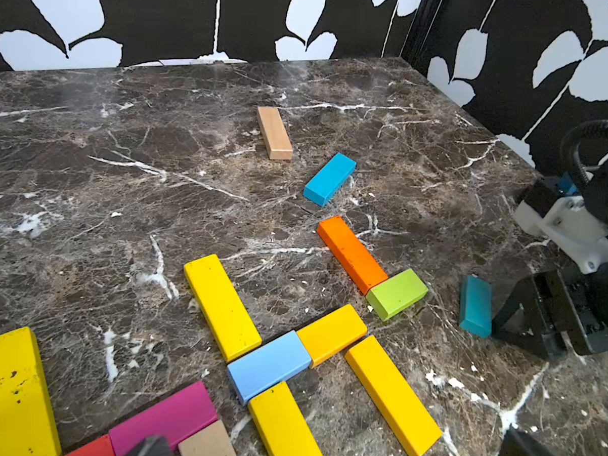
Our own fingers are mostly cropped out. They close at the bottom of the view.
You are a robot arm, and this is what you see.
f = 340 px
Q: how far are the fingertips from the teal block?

Approx. 306 millimeters

